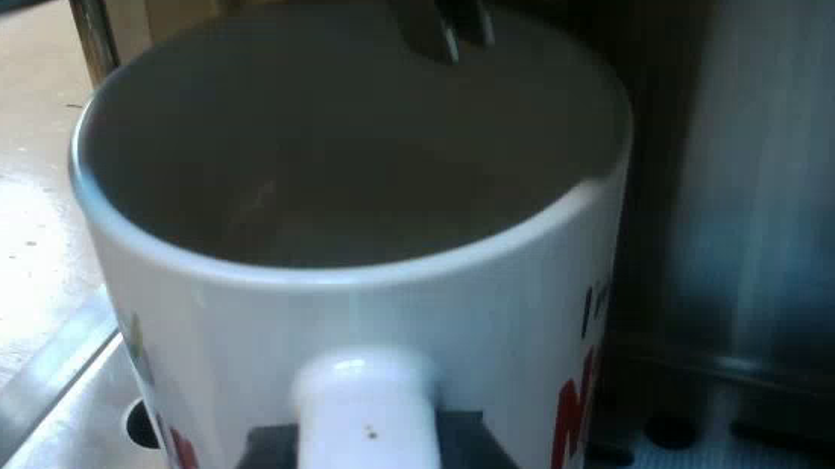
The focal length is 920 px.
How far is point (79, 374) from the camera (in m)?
0.24
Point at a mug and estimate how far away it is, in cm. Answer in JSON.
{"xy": [354, 236], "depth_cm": 17.7}
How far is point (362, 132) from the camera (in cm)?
17.3
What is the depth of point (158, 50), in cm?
15.3
